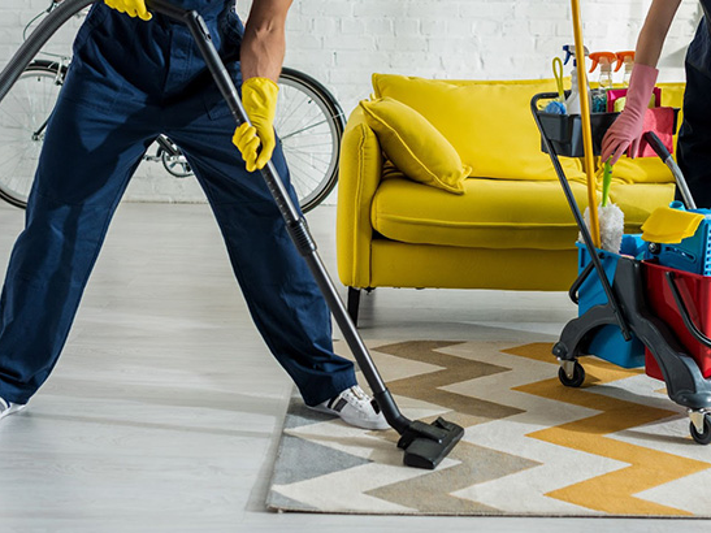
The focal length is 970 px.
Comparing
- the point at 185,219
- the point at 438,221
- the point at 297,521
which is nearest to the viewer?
the point at 297,521

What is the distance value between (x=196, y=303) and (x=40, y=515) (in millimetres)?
1554

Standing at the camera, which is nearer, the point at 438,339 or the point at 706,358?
the point at 706,358

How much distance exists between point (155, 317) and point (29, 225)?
1.02m

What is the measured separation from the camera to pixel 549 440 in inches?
79.5

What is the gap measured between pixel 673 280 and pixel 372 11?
10.9 feet

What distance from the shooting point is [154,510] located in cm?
169

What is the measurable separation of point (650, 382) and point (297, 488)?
3.54 ft

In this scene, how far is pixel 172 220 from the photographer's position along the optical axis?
473 cm

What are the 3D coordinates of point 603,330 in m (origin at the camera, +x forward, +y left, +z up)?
(2.28, -0.59, -0.15)

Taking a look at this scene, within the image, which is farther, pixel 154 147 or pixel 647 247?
pixel 154 147

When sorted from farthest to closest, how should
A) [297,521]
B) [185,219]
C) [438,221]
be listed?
[185,219]
[438,221]
[297,521]

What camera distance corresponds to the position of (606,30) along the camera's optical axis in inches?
199

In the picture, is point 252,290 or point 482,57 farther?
point 482,57

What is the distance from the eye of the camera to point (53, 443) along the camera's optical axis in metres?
1.99

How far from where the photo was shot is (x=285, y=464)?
1.87 m

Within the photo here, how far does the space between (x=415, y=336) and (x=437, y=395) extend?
570 millimetres

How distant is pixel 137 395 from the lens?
2.30 m

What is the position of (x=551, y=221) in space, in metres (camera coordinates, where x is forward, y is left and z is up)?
(2.79, -0.56, 0.13)

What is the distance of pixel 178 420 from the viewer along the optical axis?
7.00 ft

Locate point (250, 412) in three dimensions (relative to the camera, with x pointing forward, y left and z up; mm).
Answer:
(2193, 237, -329)

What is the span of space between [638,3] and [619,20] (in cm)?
14

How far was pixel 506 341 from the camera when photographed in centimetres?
281
